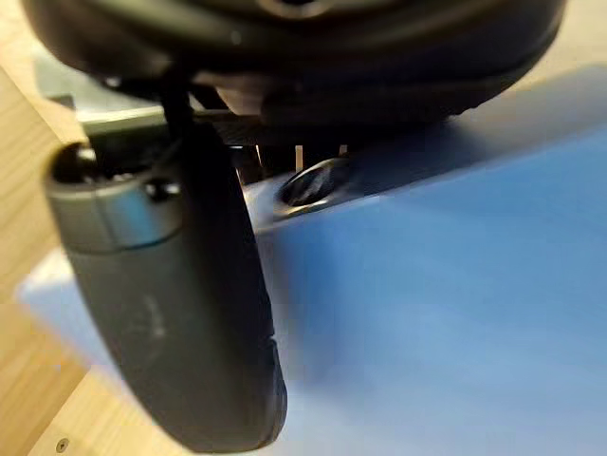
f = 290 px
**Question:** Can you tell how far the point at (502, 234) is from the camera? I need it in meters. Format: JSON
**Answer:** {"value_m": 0.08}

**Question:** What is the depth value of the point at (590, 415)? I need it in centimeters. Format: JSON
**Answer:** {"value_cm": 12}

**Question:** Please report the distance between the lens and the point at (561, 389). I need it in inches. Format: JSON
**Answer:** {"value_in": 5}

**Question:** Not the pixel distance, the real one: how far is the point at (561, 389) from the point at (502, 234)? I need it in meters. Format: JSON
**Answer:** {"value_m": 0.09}

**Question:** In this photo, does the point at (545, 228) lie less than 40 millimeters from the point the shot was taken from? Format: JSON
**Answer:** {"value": false}

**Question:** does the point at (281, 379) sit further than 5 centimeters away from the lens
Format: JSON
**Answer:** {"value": true}

